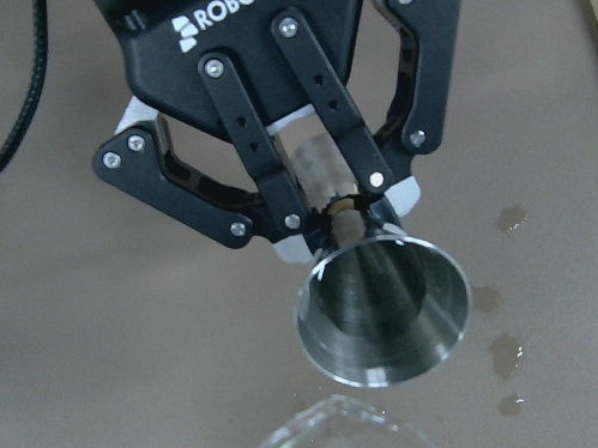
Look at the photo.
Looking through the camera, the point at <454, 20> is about 16.2 cm away.
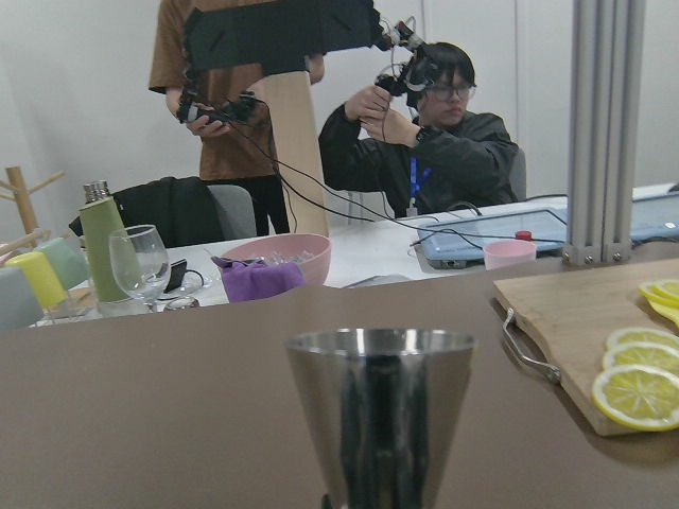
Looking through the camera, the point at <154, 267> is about 68.8 cm away.
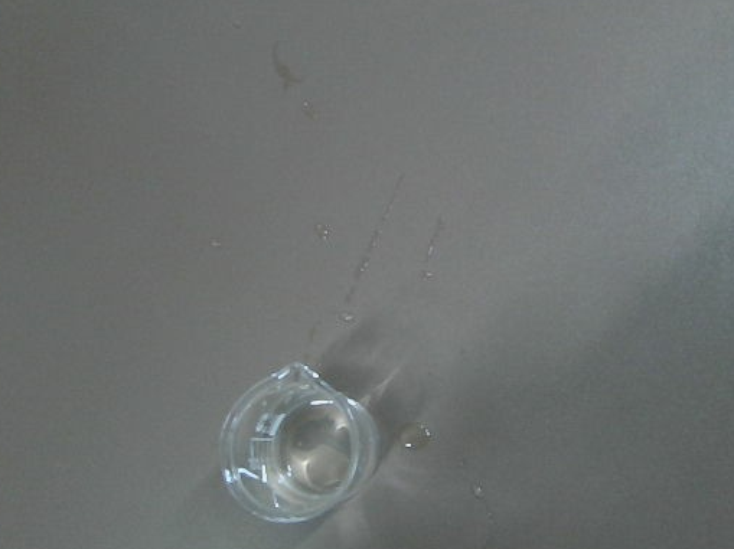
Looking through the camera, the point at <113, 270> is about 32.7 cm away.
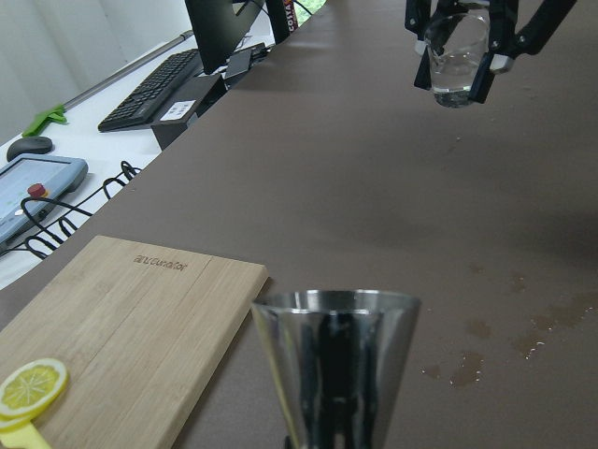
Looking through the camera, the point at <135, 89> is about 118.8 cm away.
